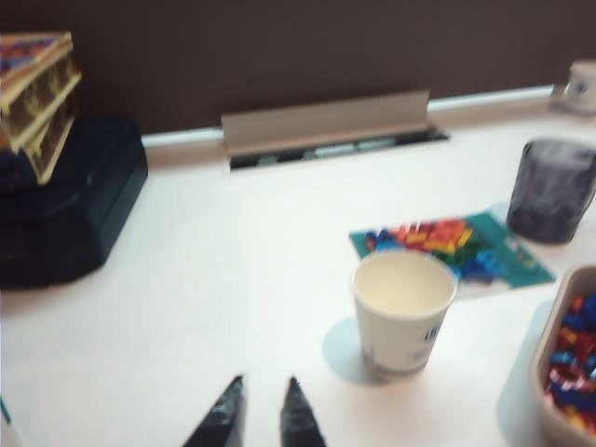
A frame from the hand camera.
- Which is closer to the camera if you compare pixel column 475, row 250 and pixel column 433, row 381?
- Pixel column 433, row 381.
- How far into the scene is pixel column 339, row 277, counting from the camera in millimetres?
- Approximately 440 mm.
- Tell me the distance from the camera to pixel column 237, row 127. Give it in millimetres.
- Approximately 707 mm.
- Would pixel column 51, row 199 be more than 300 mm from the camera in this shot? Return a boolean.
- True
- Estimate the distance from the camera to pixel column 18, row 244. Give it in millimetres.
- Approximately 410 mm.
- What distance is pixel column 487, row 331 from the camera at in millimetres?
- Approximately 375 mm.
